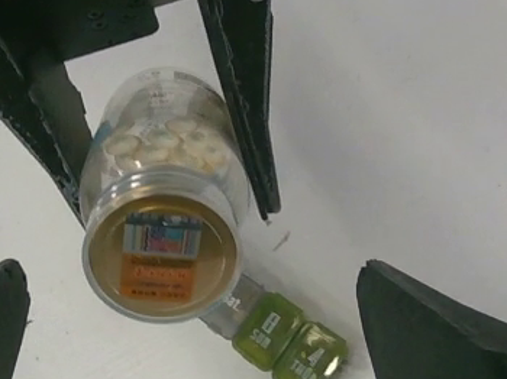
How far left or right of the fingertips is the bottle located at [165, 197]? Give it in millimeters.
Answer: left 6
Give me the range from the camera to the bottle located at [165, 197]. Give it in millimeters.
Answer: 132
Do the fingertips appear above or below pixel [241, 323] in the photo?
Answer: above
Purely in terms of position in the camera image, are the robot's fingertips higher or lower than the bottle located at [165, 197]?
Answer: lower
